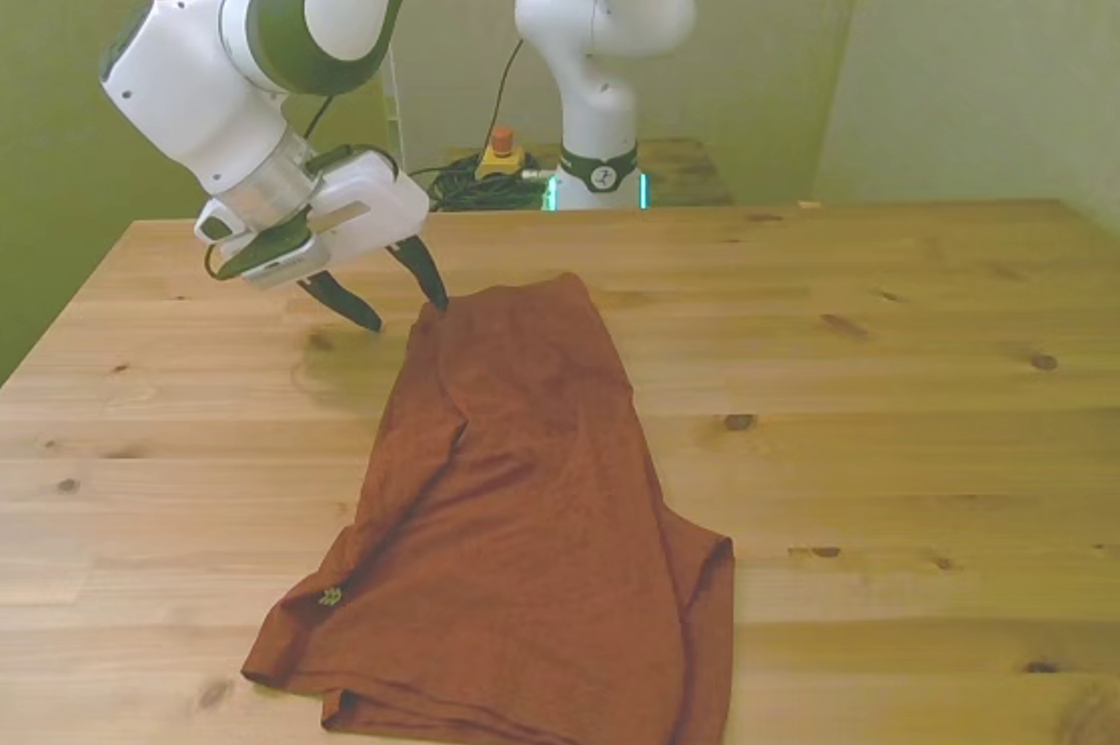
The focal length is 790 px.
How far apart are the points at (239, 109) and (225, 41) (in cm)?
5.5
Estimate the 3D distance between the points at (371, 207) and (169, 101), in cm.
17.0
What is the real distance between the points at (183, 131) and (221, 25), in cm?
9.0
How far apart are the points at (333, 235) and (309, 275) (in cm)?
7.6
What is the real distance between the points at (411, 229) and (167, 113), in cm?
20.6
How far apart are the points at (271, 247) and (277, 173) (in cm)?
10.4
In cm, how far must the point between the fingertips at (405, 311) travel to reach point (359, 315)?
4.6
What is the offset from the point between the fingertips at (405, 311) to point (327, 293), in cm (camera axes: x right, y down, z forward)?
-7.3, -1.8, -2.0
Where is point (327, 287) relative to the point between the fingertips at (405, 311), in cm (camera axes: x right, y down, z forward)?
-7.2, -2.4, -2.4
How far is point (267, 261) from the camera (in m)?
0.723
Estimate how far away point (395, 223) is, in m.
0.655
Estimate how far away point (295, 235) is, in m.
0.693
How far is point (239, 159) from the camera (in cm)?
60.9
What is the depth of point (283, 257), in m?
0.714
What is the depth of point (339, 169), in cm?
64.0
